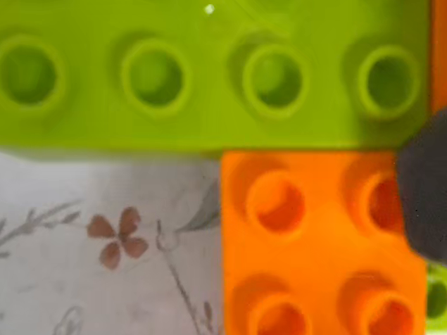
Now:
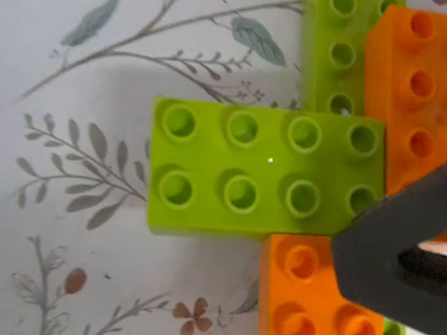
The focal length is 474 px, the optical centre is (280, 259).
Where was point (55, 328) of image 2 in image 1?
out of view
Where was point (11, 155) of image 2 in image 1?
out of view
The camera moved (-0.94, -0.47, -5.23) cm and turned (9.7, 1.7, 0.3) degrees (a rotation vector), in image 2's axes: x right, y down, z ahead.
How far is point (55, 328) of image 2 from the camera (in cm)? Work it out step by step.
In image 1: out of view, so can't triangulate
Estimated depth ≈ 14.4 cm
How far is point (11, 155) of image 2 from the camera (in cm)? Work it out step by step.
In image 1: out of view, so can't triangulate
Estimated depth ≈ 14.6 cm
